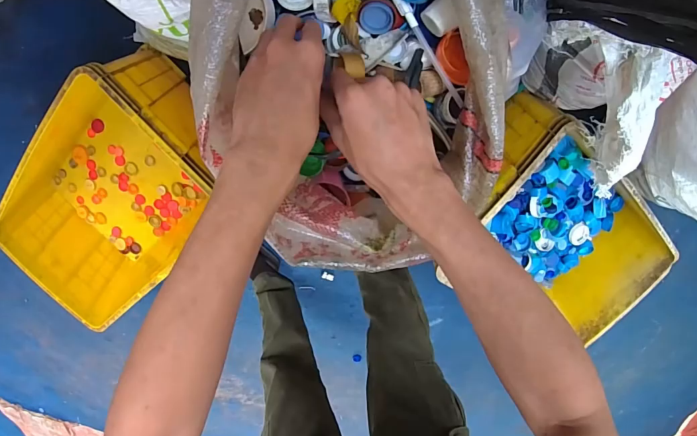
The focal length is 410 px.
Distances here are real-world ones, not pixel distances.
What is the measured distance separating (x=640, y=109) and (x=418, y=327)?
493mm

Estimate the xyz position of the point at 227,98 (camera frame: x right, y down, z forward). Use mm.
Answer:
(-103, -104, 335)

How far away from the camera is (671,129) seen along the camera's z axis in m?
0.546

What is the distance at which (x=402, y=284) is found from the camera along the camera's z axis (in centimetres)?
75.4

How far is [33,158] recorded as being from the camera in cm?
69.0

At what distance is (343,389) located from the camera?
149.6cm

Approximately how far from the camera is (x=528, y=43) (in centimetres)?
52.2

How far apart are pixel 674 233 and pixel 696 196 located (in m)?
0.842

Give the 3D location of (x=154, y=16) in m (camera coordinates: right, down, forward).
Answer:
(-0.283, -0.304, 0.512)

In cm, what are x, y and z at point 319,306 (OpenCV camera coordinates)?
(-9.3, 29.1, 133.0)

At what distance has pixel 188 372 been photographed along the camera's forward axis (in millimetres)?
248

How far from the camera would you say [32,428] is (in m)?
2.087

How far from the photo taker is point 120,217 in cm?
109.9

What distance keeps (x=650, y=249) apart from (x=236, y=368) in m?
1.558

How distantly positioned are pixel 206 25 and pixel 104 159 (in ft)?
2.991

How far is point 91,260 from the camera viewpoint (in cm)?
104.8
